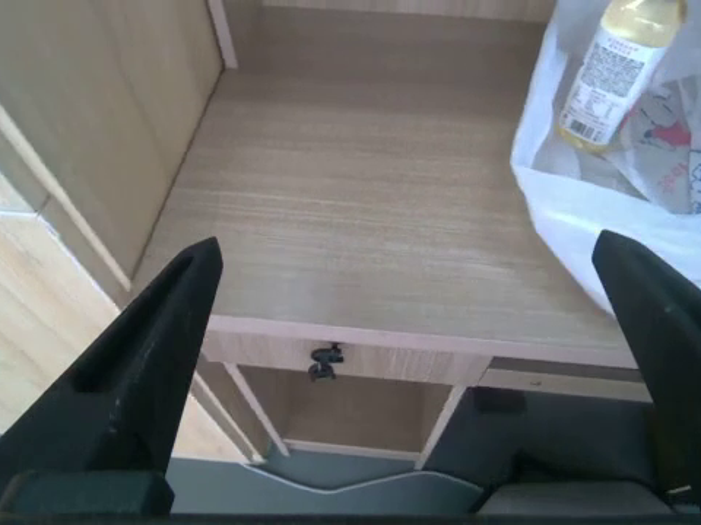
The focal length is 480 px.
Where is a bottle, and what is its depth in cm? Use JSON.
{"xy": [641, 22], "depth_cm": 38.9}
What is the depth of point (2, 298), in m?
0.40
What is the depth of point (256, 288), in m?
0.40
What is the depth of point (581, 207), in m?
0.36
